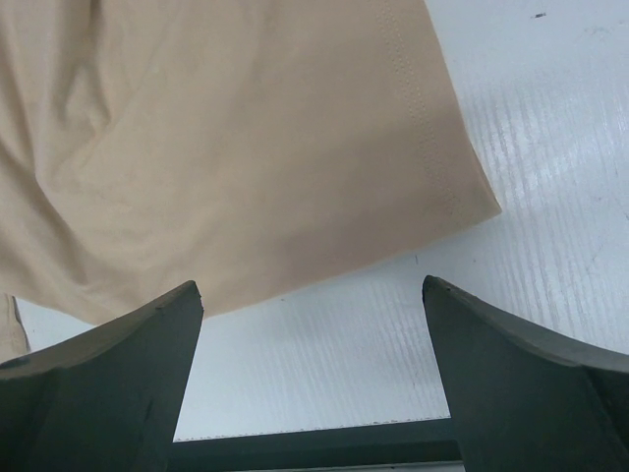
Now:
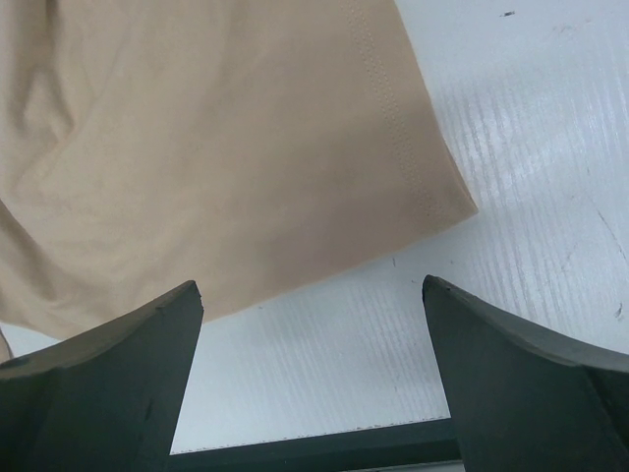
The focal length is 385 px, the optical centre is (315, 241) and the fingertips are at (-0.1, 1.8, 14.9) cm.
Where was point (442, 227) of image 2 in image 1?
[465, 226]
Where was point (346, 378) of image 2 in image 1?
[364, 372]
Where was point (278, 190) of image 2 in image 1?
[304, 185]
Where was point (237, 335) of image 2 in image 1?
[258, 325]
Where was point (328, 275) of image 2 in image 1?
[350, 270]
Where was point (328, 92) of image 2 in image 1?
[356, 92]
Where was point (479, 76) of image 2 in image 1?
[507, 77]
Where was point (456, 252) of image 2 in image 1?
[479, 251]
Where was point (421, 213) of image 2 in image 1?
[444, 212]
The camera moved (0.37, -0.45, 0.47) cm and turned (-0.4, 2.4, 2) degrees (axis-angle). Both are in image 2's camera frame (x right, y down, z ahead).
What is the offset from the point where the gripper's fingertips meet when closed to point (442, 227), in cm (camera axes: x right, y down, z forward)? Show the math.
In image 1: (465, 226)
Lens distortion: small
Corrected for the turn = (465, 226) rotated by (0.4, -2.4, -2) degrees = (446, 219)
Disparity in y = 219 - 227 = -8 px, too small to triangulate
Estimated depth: about 18.3 cm
Right of the camera = (x - centre x) * depth / focal length = (442 - 315) * 18.3 / 385 = 6.0 cm
Down from the camera = (y - centre y) * depth / focal length = (227 - 241) * 18.3 / 385 = -0.7 cm
Offset = (right, down, depth) - fingertips = (6.0, -0.7, 18.3) - (-0.1, 1.8, 14.9) = (6.1, -2.5, 3.4) cm
Between the fingers? no
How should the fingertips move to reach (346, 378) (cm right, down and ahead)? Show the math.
In image 1: (364, 372)
Lens distortion: small
Corrected for the turn = (364, 372) rotated by (0.4, -2.4, -2) degrees = (352, 367)
Disparity in y = 367 - 378 = -11 px
Pixels from centre = 367 - 241 = 126 px
Depth = (focal length * move down - pixels from centre * move ahead) / disparity = (385 * (-0.45) - 126 * 0.47) / (-11) = (-173.25 - 59.22) / (-11) = -232.47 / (-11) = 21.1 cm
Right of the camera = (x - centre x) * depth / focal length = (346 - 315) * 21.1 / 385 = 1.7 cm
Down from the camera = (y - centre y) * depth / focal length = (378 - 241) * 21.1 / 385 = 7.5 cm
Offset = (right, down, depth) - fingertips = (1.7, 7.5, 21.1) - (-0.1, 1.8, 14.9) = (1.8, 5.7, 6.2) cm
Between the fingers? no
